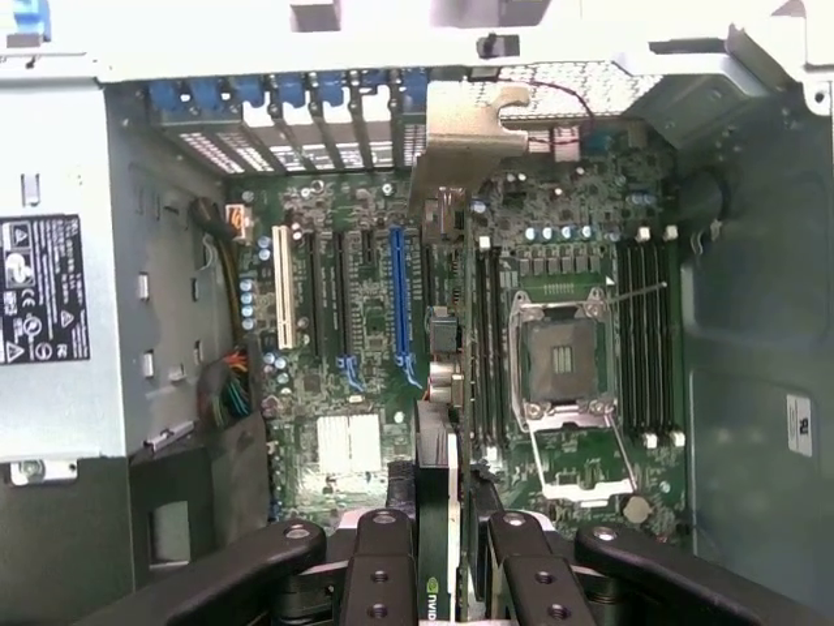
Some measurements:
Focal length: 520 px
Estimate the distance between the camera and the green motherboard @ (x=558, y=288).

Estimated at 14.7 in.

